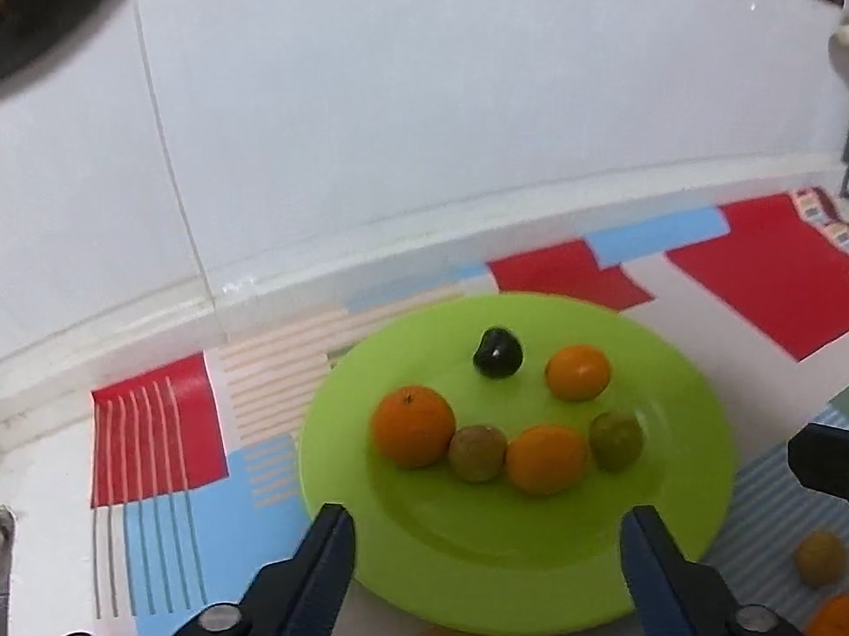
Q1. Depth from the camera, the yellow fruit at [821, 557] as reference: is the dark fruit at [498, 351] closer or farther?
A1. Farther

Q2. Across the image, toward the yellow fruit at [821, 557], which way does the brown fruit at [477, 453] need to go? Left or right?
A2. Right

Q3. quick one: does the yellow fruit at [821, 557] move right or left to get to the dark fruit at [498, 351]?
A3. Left

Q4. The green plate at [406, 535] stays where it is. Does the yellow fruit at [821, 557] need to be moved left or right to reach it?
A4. Left

